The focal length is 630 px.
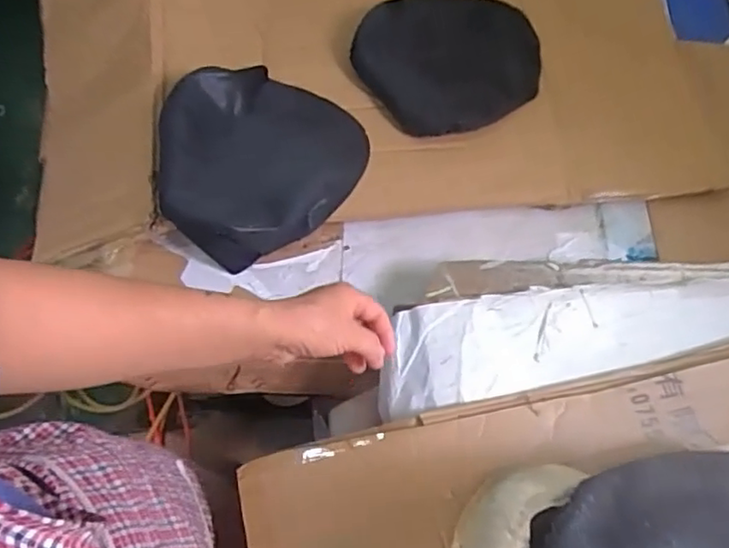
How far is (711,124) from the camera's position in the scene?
3.025 feet

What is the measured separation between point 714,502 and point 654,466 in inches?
1.93

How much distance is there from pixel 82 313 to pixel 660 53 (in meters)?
0.922

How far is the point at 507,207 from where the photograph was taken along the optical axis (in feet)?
2.829

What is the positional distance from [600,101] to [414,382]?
0.524 metres

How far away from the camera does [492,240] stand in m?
0.842

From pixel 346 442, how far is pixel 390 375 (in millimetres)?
90

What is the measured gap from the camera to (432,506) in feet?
2.009

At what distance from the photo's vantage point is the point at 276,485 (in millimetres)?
637

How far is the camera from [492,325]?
0.713 meters

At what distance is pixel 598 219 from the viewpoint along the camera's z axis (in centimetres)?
87.3

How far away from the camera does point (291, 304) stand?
500 millimetres

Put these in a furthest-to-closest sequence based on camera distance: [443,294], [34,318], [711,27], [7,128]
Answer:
[7,128]
[711,27]
[443,294]
[34,318]

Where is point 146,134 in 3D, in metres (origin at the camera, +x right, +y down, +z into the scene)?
(-0.327, -0.209, 0.949)

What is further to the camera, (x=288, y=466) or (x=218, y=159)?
(x=218, y=159)

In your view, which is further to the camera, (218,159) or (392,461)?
(218,159)

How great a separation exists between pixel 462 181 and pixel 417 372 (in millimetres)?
301

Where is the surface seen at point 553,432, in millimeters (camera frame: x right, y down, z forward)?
(192, 162, 643)

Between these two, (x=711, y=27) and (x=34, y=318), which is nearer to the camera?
(x=34, y=318)

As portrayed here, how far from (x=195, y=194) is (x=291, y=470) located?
342 millimetres

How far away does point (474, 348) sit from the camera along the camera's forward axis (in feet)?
2.298

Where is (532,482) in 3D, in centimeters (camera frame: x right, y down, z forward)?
(15.5, 19.2, 58.4)

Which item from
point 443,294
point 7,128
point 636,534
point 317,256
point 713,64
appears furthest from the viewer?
point 7,128
